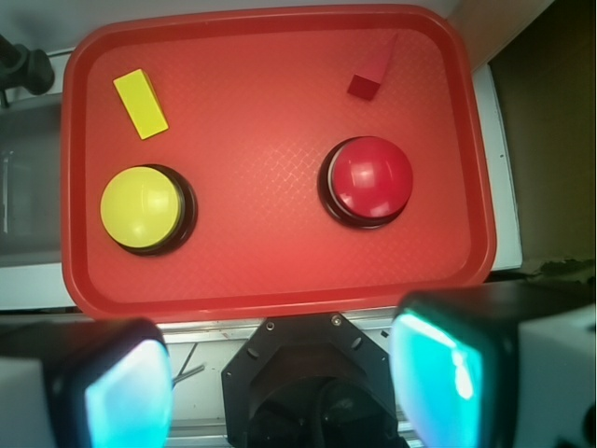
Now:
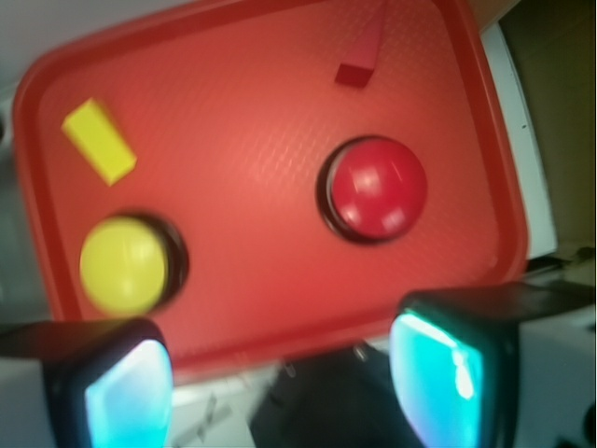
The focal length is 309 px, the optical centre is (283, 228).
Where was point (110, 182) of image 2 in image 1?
[143, 137]
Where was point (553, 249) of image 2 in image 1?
[518, 265]
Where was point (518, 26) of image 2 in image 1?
[504, 71]
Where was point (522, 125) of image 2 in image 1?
[500, 154]
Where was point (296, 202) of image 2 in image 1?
[300, 183]
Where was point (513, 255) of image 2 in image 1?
[481, 261]
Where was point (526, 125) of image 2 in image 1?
[503, 155]
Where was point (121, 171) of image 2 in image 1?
[154, 131]
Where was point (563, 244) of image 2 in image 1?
[528, 260]
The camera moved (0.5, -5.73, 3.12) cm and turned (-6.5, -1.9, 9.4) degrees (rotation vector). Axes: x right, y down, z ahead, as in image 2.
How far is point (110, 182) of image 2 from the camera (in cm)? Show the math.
In image 1: (143, 137)
Lens distortion: small
Without the rotation = (143, 137) rotated by (6.5, 1.9, -9.4) degrees = (134, 124)
Parallax in y = 124 - 182 = -58 px
Pixels from centre = 124 - 228 = -104 px
Depth = (focal length * move down - pixels from centre * move ahead) / parallax = (309 * (-5.73) - (-104) * 3.12) / (-58) = (-1770.57 - (-324.48)) / (-58) = -1446.09 / (-58) = 24.9 cm
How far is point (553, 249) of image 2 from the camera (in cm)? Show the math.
In image 1: (518, 265)
Lens distortion: too large to triangulate
Estimated depth: about 26.7 cm
